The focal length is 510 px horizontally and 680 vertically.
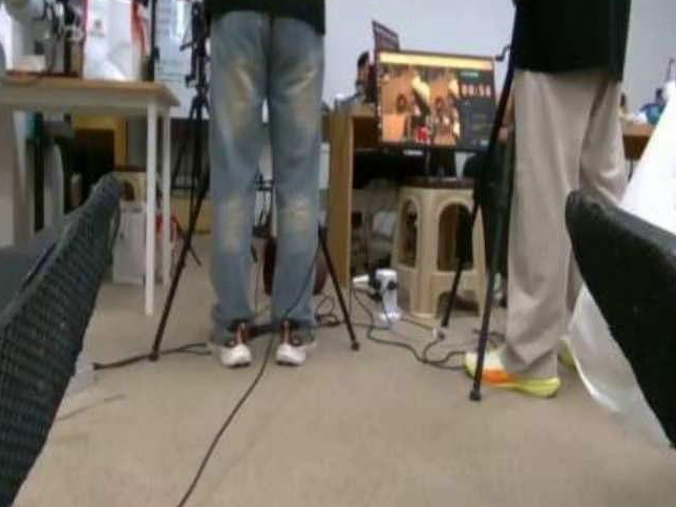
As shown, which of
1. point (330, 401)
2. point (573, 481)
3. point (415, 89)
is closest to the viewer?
point (573, 481)

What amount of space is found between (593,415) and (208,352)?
1239mm

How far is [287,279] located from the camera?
1724 mm

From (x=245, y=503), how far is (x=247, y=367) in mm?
699

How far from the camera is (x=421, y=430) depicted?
137.8 centimetres

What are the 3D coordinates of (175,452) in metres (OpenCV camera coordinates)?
(-0.374, 0.343, 1.183)

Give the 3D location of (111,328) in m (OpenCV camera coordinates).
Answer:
(-0.909, 0.225, 2.028)

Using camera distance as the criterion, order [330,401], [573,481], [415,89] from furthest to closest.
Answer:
[415,89], [330,401], [573,481]

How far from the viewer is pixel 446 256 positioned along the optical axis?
2.44 metres

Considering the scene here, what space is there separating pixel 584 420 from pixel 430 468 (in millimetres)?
558

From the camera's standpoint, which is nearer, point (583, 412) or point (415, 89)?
point (583, 412)

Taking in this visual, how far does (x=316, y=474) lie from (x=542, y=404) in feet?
2.57

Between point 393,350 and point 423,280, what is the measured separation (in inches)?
18.84

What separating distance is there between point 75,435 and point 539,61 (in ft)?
4.73

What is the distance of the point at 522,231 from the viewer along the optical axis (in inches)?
62.97

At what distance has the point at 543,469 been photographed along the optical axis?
4.076 feet

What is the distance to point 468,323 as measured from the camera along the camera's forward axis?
2365 millimetres

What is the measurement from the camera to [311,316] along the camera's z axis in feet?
5.89

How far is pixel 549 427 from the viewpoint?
1444 mm

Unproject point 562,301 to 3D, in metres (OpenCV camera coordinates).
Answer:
(0.675, 0.108, 1.610)

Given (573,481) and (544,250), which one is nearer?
(573,481)

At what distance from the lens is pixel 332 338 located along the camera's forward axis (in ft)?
6.74

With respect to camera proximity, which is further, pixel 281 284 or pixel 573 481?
pixel 281 284
